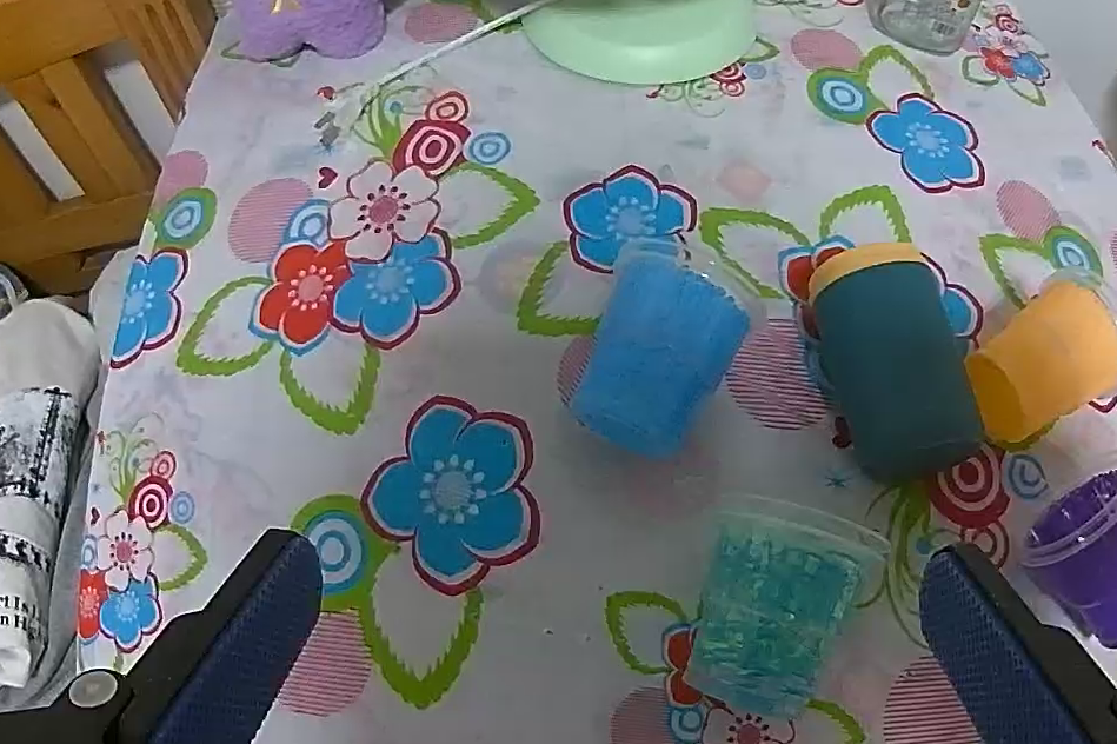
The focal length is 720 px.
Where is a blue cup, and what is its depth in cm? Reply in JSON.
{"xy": [653, 351], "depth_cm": 31.3}
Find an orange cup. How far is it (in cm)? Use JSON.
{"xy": [1051, 363], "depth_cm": 31.0}
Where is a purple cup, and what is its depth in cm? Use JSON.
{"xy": [1098, 551], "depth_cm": 25.8}
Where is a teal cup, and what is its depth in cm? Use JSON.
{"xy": [775, 610], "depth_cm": 25.3}
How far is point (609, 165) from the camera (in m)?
0.43
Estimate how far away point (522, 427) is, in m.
0.35
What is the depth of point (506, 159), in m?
0.44
